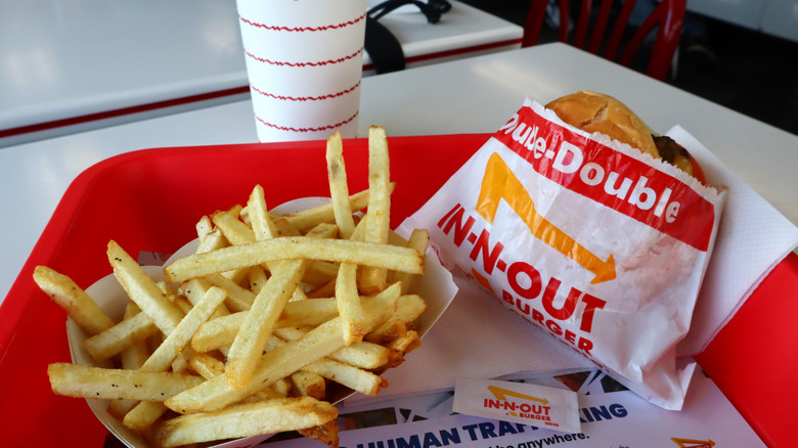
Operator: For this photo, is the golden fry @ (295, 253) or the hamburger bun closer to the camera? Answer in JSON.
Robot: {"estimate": "golden fry"}
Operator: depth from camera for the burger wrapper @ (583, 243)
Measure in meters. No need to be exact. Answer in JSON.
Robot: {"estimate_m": 0.36}
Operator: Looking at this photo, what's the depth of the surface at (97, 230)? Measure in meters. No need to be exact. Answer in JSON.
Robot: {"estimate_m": 0.39}
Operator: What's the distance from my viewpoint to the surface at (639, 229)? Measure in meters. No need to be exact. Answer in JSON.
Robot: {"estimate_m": 0.36}
